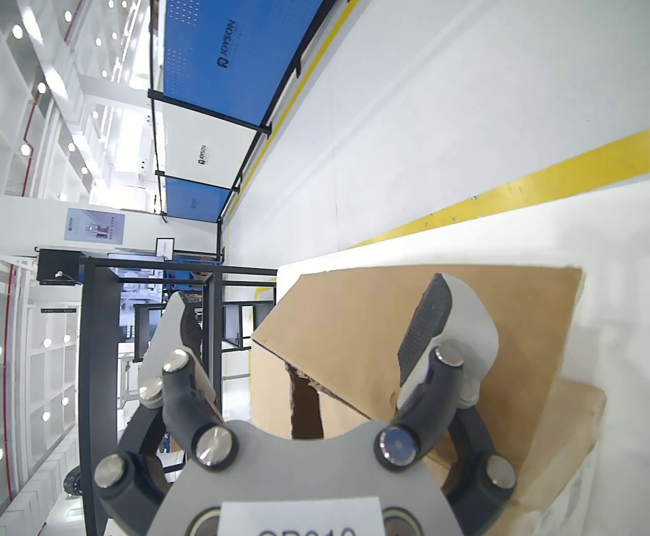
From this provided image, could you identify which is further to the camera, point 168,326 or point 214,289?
point 214,289

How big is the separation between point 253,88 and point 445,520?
8.526 feet

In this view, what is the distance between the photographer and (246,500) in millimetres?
48

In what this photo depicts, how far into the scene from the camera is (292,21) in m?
1.58

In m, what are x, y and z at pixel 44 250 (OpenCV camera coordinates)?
(-3.508, -0.196, 3.041)

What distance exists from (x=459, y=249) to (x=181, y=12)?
2.27 metres

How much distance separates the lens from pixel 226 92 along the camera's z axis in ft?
6.76

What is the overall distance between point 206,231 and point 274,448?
14.706 feet

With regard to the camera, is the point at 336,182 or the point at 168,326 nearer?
the point at 168,326

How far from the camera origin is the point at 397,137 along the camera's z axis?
3.622 feet

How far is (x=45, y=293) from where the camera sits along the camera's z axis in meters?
3.77

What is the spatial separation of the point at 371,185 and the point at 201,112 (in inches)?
76.74

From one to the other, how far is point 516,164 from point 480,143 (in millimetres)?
151

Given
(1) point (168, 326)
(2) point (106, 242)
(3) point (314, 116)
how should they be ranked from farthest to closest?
(2) point (106, 242) > (3) point (314, 116) > (1) point (168, 326)

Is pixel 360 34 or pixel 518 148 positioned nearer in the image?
pixel 518 148

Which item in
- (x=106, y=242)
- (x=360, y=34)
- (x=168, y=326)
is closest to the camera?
(x=168, y=326)

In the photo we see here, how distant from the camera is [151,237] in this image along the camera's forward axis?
3765 mm

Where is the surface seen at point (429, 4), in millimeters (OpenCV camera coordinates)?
(508, -1145, 968)

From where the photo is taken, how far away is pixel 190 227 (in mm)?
4029

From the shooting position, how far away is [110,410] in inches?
32.92

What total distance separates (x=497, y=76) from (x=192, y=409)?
44.53 inches

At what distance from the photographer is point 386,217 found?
3.730ft

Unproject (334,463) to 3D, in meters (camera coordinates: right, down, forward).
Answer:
(0.005, 0.044, 0.054)
